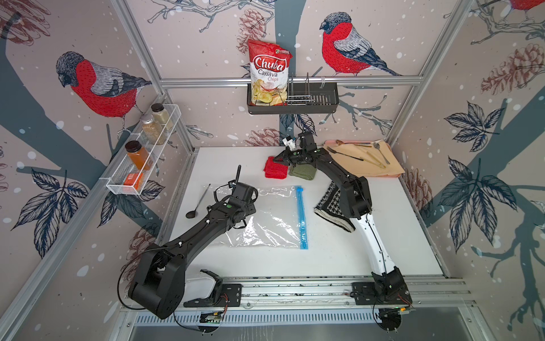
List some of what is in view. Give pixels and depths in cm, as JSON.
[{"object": "pink tray", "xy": [335, 141], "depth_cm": 125.0}, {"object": "gold spoon", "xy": [339, 142], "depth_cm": 124.7}, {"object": "silver spoon", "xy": [376, 145], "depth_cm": 122.8}, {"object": "beige tongs", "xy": [380, 163], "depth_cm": 114.5}]
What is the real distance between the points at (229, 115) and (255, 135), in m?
0.19
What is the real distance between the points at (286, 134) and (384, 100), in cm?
55.1
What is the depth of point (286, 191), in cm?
100.5
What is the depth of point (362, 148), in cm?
123.0
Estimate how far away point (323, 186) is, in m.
1.04
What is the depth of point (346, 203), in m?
0.67
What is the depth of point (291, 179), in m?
1.08
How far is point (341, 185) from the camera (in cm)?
67.9
